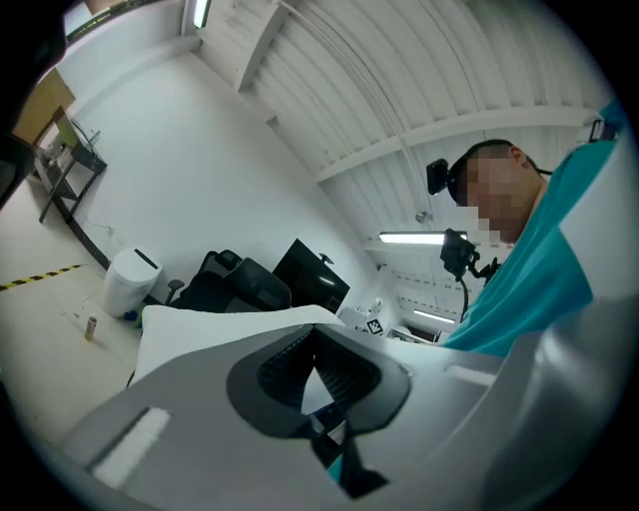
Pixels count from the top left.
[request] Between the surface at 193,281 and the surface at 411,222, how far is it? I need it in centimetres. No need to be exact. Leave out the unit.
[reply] 247
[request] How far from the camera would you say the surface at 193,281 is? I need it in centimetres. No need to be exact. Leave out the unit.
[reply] 47
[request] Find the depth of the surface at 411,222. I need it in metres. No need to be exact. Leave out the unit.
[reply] 2.00
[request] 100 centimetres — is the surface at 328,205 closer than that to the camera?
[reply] No.
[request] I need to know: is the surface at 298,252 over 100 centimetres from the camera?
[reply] Yes.
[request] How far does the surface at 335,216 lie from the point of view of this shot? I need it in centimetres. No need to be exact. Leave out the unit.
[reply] 258
